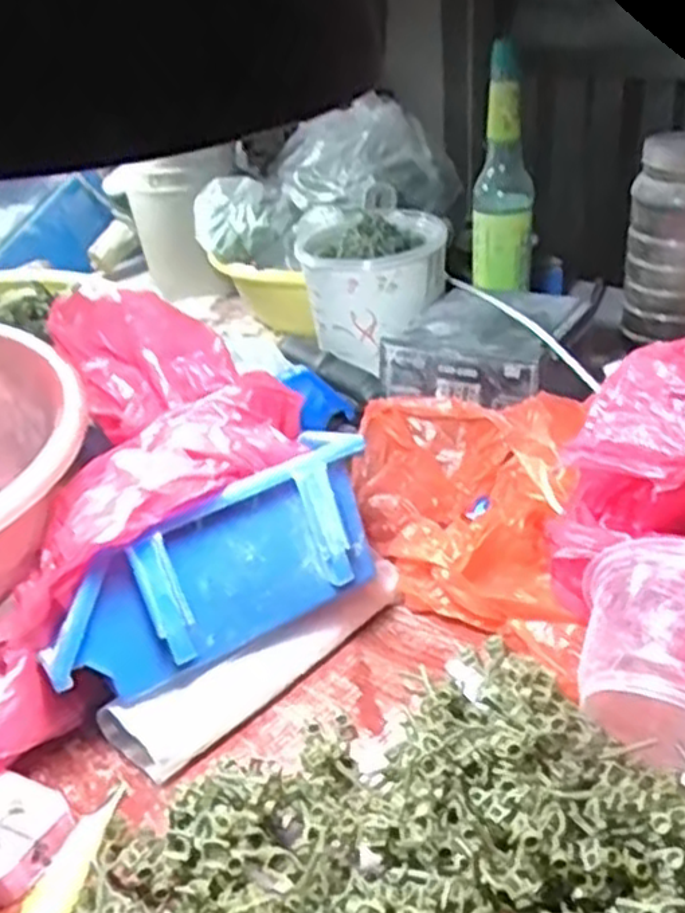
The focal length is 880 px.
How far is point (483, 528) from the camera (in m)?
0.481
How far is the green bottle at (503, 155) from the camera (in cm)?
72.4
